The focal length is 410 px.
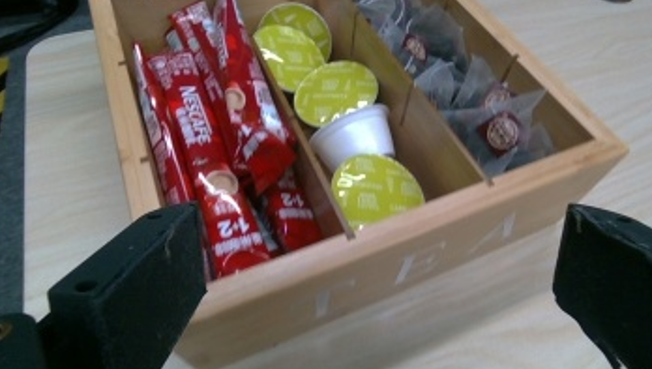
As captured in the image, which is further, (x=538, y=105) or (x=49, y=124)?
(x=49, y=124)

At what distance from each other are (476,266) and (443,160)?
0.074 meters

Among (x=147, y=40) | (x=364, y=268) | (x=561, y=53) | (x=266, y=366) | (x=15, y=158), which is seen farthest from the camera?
(x=15, y=158)

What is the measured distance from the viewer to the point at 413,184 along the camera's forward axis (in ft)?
0.726

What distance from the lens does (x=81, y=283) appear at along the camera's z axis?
0.209ft

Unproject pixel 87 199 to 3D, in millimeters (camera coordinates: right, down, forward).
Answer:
(-149, 10, 260)

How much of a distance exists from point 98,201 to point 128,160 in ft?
0.308

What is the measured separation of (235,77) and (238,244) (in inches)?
3.28

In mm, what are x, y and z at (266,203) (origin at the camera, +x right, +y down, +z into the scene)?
(-30, 10, 207)

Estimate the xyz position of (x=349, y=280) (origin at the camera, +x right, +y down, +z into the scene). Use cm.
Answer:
(1.0, 4.2, 17.6)

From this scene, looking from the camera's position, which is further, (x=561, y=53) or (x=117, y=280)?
(x=561, y=53)

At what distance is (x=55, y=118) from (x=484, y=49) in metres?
0.297

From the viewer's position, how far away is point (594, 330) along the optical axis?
77 mm

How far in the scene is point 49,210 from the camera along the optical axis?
255 mm

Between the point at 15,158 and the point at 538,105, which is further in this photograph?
the point at 15,158

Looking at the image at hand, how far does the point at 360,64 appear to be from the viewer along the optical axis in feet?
0.862

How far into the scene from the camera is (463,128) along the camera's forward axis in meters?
0.224

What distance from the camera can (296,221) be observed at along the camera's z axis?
20.3cm

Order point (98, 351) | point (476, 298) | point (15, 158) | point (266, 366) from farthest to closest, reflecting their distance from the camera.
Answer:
point (15, 158)
point (476, 298)
point (266, 366)
point (98, 351)

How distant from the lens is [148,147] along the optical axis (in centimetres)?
19.9

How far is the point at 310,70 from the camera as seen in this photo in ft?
0.912

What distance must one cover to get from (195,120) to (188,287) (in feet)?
0.451

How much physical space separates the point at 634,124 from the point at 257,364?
326 mm
